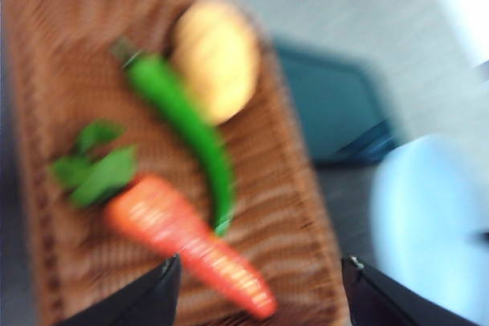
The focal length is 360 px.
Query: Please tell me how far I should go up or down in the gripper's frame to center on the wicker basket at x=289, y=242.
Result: 69 mm down.
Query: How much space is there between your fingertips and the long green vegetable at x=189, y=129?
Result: 173 mm.
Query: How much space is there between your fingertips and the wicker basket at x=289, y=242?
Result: 166 mm.
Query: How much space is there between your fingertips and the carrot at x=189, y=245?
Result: 127 mm.
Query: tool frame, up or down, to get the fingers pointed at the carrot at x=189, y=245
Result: Down.
